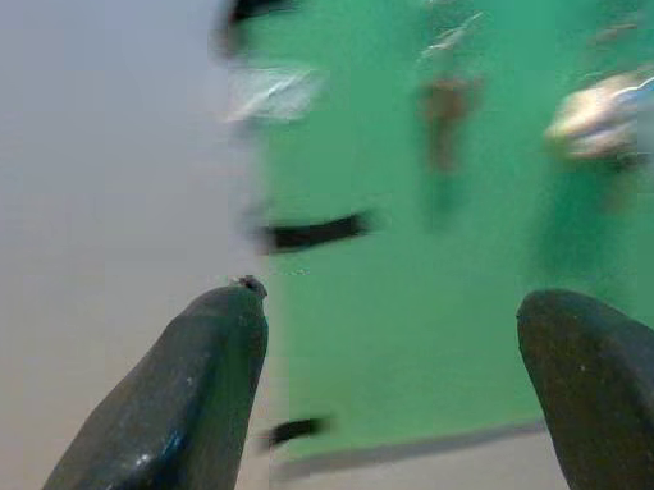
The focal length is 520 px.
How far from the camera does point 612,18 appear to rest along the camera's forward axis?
0.28 meters

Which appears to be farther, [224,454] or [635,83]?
[635,83]

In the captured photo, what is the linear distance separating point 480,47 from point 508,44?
0.054 ft

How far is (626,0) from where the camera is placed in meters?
0.28

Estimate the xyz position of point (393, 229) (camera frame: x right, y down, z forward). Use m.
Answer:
(0.041, -0.009, 0.322)

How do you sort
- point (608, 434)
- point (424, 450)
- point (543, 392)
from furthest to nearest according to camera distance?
point (424, 450)
point (543, 392)
point (608, 434)

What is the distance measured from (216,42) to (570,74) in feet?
0.65

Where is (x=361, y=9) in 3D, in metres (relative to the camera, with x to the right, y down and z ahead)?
(0.018, -0.121, 0.269)

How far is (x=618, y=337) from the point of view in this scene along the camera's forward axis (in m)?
0.07

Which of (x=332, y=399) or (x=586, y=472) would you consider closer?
(x=586, y=472)

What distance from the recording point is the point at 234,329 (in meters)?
0.08

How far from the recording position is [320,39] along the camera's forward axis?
27.2cm

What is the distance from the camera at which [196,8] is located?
26.3cm

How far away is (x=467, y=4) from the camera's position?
274mm

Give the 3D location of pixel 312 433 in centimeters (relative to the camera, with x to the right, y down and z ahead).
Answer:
(-1.0, 14.0, 38.7)

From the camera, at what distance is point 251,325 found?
0.299 feet

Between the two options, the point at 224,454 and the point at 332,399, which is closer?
the point at 224,454

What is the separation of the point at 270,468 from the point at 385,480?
9.9cm

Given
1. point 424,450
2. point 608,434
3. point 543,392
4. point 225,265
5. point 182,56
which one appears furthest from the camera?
point 424,450

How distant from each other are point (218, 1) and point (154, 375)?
239mm

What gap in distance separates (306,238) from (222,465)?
9.68 inches

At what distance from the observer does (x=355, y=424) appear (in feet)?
1.28

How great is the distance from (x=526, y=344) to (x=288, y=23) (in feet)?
0.73
